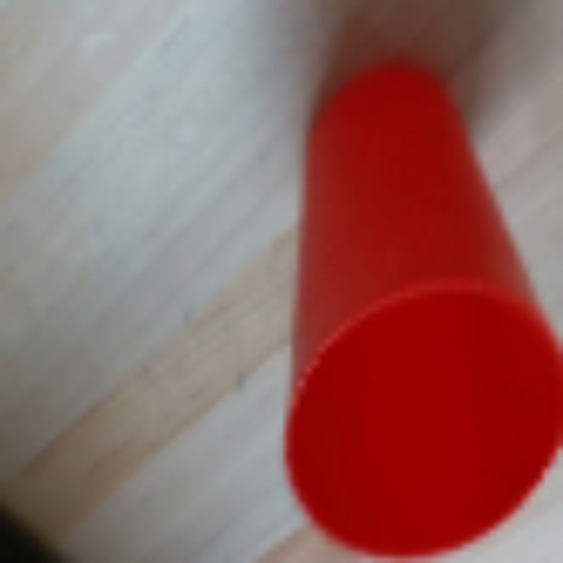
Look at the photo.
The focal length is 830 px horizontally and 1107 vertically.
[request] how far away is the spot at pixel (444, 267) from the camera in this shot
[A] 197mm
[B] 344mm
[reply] [A]
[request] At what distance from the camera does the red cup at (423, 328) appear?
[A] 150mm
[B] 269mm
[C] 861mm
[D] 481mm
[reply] [B]
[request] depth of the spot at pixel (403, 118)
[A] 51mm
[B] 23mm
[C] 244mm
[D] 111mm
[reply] [C]
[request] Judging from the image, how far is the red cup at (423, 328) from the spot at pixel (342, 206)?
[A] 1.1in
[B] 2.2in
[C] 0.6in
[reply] [B]
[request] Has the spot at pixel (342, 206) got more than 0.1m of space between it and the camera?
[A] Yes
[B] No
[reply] [A]
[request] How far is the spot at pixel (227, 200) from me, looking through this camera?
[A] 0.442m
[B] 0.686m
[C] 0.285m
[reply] [C]
